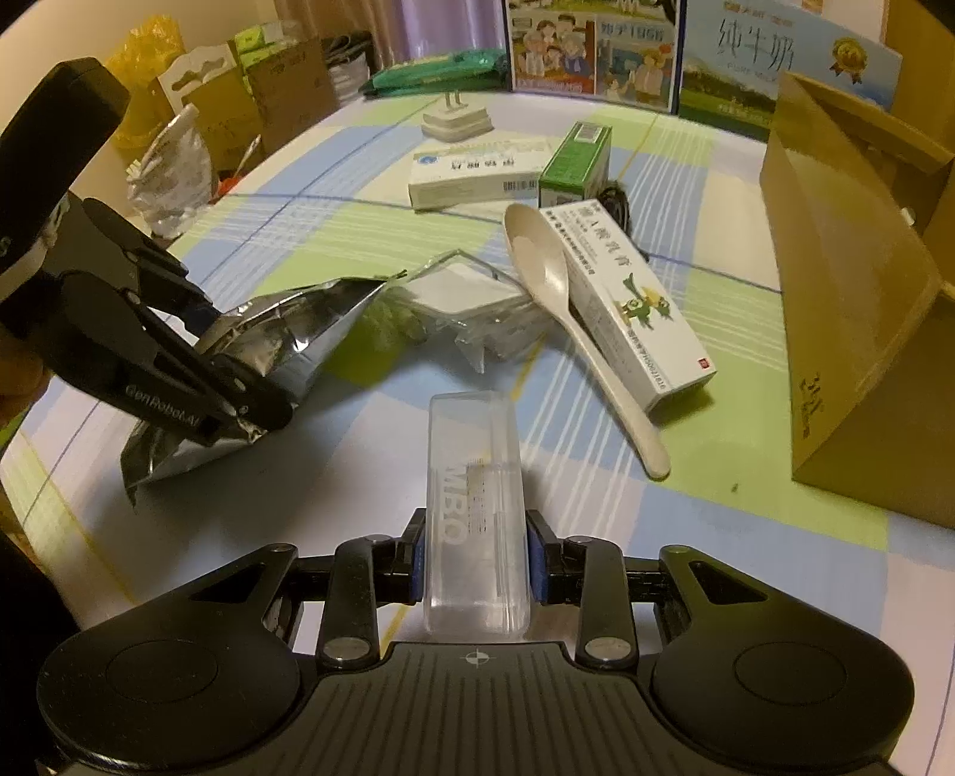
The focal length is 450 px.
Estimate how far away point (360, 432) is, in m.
0.22
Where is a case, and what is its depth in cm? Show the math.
Location: (475, 520)
Opposite edges: (426, 514), (525, 517)
Size in the image = sqrt((525 - 426)^2 + (517 - 514)^2) = 99 px
True size ≈ 2.6 cm
Distance = focal length * true size / size in the image = 450 * 2.6 / 99 = 11.8 cm
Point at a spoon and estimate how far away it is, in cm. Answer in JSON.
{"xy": [573, 323], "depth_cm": 21.7}
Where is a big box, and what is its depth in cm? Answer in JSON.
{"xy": [848, 335], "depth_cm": 14.1}
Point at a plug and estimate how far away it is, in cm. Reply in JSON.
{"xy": [457, 123], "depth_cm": 39.2}
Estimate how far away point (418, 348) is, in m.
0.25
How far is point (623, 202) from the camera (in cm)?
28.6
